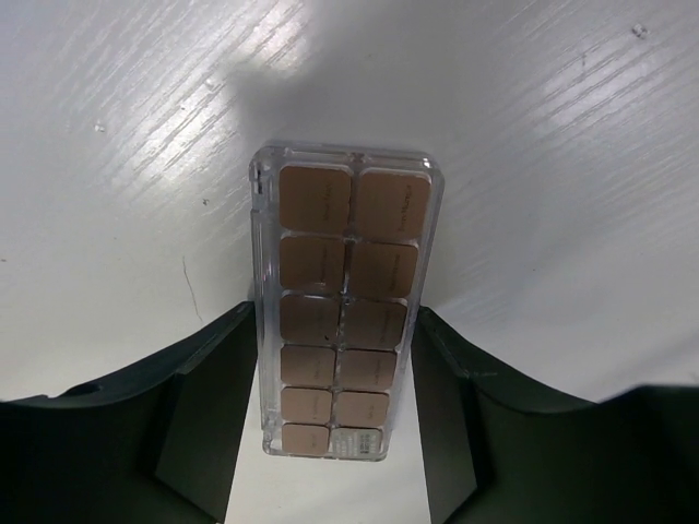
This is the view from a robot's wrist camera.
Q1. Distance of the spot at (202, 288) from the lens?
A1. 0.145 m

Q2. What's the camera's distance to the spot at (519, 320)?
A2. 0.153 m

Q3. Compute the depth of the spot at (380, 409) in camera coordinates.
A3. 0.157 m

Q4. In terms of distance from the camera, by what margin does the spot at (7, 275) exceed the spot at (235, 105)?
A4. 0.030 m

